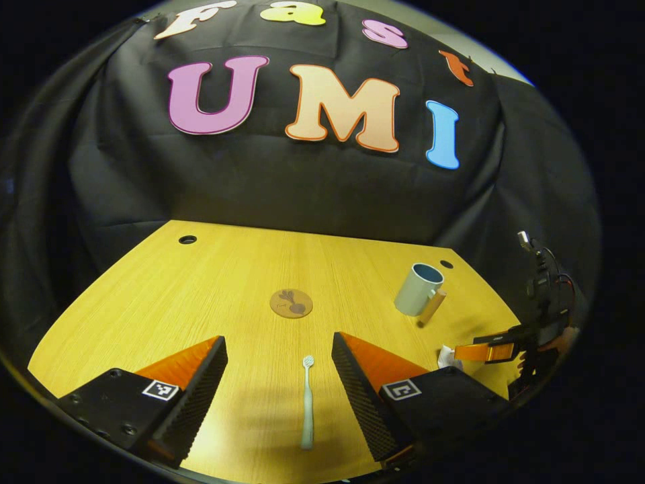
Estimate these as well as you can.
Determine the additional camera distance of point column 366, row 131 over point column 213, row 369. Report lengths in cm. about 45.3cm
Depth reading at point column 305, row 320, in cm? about 34.3cm
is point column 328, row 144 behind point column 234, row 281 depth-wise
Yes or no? yes
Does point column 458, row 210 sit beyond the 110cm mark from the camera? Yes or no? no
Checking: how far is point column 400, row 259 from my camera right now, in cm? about 63.2cm
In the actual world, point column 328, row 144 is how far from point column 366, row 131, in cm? about 12.7cm
